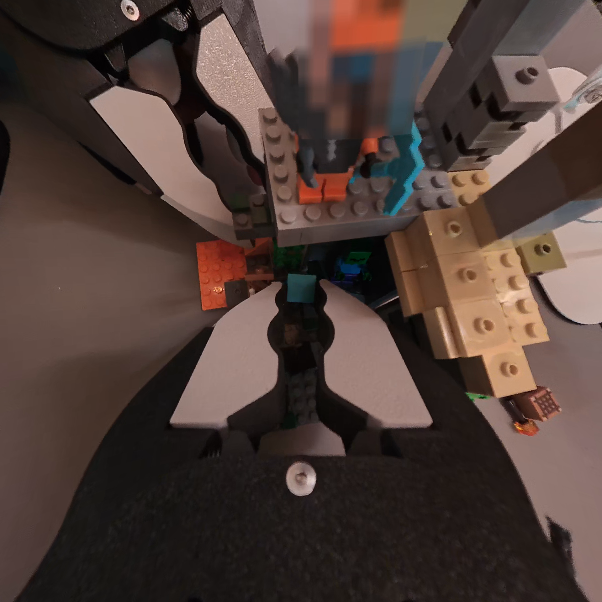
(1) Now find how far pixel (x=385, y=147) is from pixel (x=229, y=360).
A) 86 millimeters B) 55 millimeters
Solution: A) 86 millimeters
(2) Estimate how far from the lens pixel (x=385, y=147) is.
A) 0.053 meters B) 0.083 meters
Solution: B) 0.083 meters
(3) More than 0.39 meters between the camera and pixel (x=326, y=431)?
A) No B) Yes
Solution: A) No
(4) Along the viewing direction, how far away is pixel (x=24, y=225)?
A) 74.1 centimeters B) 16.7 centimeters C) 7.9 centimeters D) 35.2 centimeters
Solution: B) 16.7 centimeters
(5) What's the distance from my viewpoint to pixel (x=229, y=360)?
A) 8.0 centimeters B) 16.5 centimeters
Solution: A) 8.0 centimeters
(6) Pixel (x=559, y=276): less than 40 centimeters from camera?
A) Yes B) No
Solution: A) Yes
